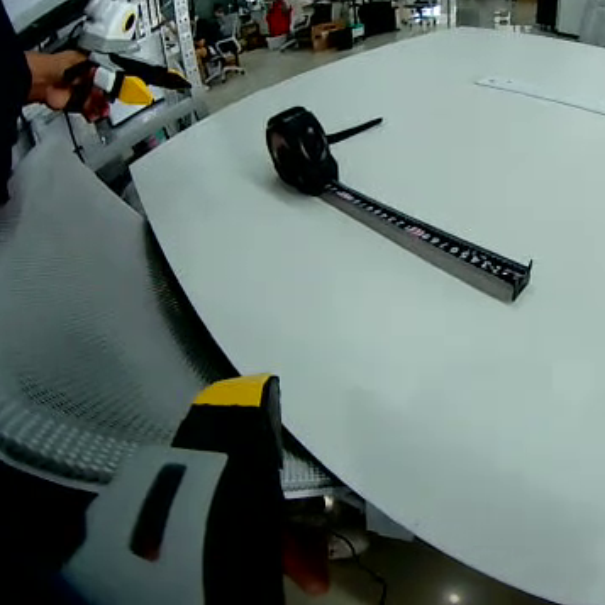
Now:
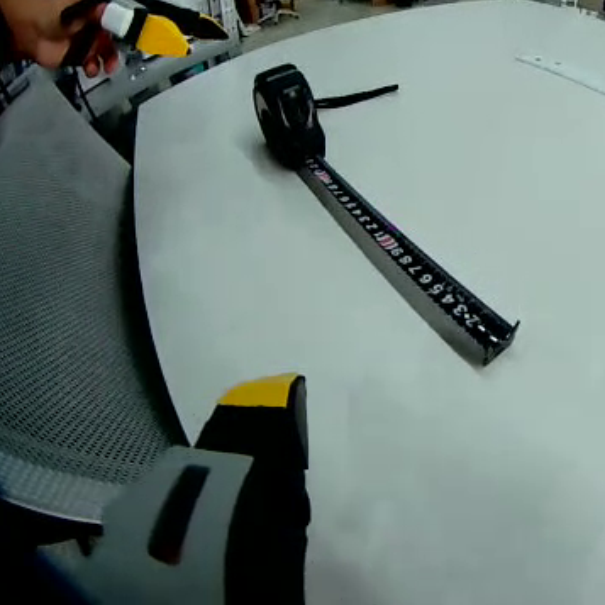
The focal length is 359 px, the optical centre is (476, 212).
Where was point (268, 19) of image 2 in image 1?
[215, 78]
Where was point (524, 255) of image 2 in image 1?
[520, 225]
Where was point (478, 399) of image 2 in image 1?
[515, 323]
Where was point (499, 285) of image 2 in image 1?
[507, 248]
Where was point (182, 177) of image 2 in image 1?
[205, 217]
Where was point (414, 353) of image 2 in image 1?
[458, 303]
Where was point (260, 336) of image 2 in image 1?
[329, 319]
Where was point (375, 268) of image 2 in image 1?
[411, 253]
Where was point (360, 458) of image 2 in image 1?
[439, 386]
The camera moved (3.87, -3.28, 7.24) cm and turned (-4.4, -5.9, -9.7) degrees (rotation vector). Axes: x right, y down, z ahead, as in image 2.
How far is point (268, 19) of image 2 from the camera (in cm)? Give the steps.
Match in image 1: (215, 78)
Lens distortion: too large to triangulate
Depth by eye ≈ 340.1 cm
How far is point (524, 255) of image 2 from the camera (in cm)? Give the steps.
Match in image 1: (520, 225)
Lens distortion: small
Without the rotation = (520, 225) rotated by (4.4, 5.9, 9.7) degrees = (557, 208)
Parallax in y = 208 − 255 = -47 px
Pixels from centre = 208 − 212 = -4 px
Depth = (focal length × move down − pixels from centre × move ahead) ÷ parallax = (359 × (-3.28) − (-4) × 7.24) ÷ (-47) = (-1177.52 − (-28.96)) ÷ (-47) = -1148.56 ÷ (-47) = 24.4 cm
